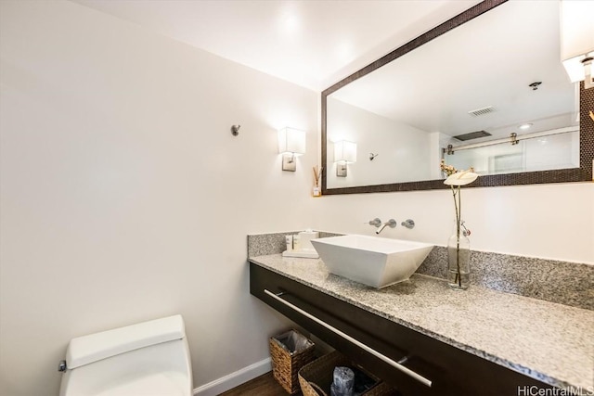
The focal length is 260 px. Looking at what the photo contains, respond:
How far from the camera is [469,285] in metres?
1.12

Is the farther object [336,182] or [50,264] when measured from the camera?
[336,182]

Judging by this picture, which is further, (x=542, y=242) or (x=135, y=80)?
(x=135, y=80)

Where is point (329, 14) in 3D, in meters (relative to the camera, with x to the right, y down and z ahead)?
(0.16, -0.95, 1.31)

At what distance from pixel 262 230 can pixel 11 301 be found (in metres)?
1.23

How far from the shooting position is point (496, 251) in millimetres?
1107

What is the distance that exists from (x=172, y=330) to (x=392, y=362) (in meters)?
1.04

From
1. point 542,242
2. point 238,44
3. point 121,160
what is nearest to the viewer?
point 542,242

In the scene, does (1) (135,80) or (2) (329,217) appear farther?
(2) (329,217)

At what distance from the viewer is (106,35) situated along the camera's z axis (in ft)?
4.25

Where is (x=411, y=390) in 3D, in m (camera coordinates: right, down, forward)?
(0.37, 0.62, 0.81)

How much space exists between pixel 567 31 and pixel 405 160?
0.78 meters

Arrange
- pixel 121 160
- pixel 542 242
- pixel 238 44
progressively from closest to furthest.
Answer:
pixel 542 242 → pixel 121 160 → pixel 238 44

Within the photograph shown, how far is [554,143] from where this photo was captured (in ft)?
3.26

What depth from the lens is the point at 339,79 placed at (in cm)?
192

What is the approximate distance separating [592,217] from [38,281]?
2.23 metres

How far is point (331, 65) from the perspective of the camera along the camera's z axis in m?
1.79

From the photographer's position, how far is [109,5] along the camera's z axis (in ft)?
4.10

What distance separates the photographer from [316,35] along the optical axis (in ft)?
4.83

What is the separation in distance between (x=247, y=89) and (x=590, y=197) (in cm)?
179

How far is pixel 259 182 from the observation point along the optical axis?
5.89 ft

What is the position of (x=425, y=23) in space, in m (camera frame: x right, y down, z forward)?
(0.68, -0.92, 1.34)

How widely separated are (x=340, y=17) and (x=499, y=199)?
1180mm
